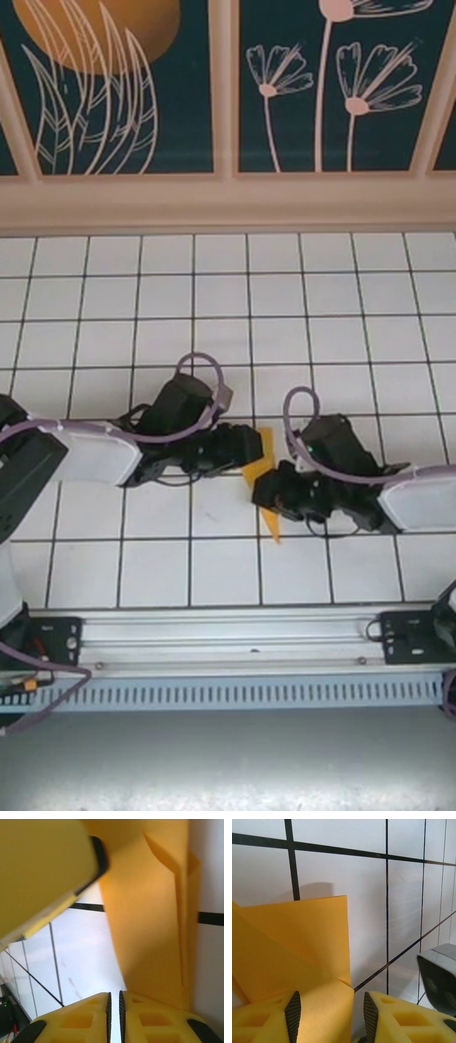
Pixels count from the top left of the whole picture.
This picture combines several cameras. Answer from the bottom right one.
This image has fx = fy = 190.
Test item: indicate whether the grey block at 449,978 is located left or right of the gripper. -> right
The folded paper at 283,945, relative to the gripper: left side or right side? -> left
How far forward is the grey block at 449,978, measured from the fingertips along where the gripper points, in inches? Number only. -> 0.3
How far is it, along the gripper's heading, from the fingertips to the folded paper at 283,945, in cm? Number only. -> 0.7
